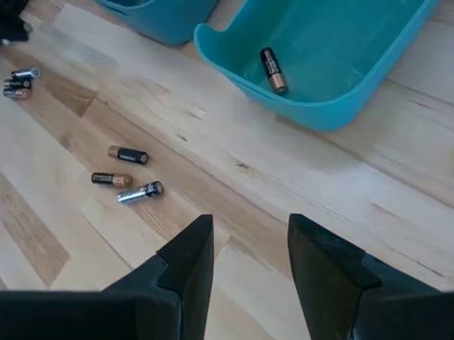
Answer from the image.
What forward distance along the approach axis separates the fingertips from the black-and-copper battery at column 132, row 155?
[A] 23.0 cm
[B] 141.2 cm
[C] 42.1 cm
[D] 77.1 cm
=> [A] 23.0 cm
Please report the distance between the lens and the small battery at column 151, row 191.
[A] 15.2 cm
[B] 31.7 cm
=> [B] 31.7 cm
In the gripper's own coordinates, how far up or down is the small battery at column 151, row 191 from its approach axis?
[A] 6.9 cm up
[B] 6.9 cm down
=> [B] 6.9 cm down
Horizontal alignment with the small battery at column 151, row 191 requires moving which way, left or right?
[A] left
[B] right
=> [A] left
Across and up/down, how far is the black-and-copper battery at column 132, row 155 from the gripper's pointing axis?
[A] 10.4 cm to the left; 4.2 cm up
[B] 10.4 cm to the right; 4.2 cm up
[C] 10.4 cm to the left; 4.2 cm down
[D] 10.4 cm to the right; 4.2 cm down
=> [C] 10.4 cm to the left; 4.2 cm down
